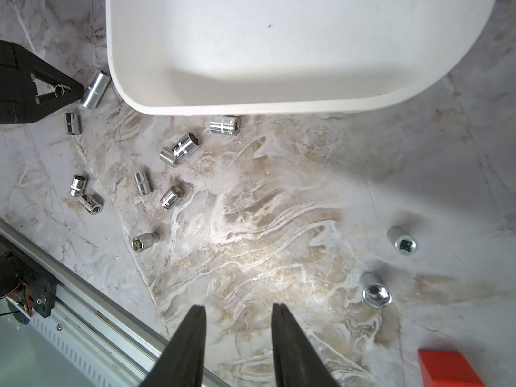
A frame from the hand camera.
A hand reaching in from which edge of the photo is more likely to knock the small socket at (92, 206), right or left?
left
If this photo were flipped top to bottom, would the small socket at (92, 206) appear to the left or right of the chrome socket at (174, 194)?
left
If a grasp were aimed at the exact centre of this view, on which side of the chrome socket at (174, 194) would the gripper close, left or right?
right
